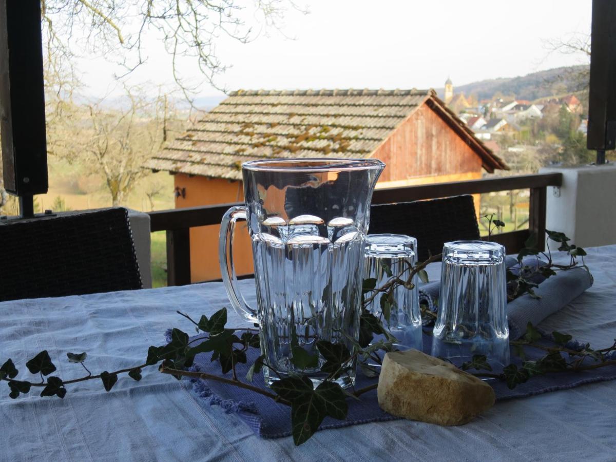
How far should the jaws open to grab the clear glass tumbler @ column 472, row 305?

71 millimeters

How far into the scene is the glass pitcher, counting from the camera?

1000 millimeters

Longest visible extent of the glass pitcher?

214 millimeters

